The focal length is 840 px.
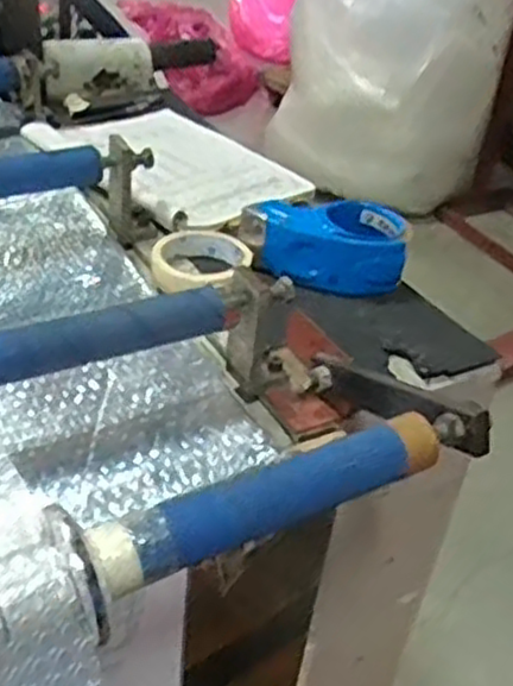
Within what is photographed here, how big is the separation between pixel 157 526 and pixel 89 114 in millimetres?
811

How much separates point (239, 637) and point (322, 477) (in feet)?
1.111

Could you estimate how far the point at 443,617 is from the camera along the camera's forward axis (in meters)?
1.441

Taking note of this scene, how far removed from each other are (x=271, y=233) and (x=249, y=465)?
0.276 metres

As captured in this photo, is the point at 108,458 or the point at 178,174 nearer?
the point at 108,458

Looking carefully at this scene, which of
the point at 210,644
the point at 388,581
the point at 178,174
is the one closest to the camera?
the point at 210,644

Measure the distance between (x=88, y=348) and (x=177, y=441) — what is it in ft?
0.320

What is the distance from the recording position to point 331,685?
950 millimetres

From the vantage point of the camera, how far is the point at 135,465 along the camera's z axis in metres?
0.591

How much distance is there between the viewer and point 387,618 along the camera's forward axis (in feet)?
3.015

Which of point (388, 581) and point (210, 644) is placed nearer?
point (210, 644)

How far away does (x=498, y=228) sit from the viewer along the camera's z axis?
2572 millimetres

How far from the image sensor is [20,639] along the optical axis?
0.391 metres

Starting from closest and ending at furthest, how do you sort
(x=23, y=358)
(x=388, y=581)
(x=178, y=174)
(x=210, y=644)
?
(x=23, y=358) < (x=210, y=644) < (x=388, y=581) < (x=178, y=174)

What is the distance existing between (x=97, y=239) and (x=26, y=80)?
0.964 feet

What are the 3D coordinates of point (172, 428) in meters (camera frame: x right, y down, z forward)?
(-0.063, 0.065, 0.625)

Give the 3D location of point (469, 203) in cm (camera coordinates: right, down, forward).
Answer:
(63.3, -40.7, 256.2)

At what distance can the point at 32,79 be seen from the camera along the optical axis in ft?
3.292

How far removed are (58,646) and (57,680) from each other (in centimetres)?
1.7

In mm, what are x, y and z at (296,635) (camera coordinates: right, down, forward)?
(39, 289, 803)

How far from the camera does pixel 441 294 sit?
7.726 feet

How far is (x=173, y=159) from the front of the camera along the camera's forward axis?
1.027 meters

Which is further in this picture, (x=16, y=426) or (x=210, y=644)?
(x=210, y=644)
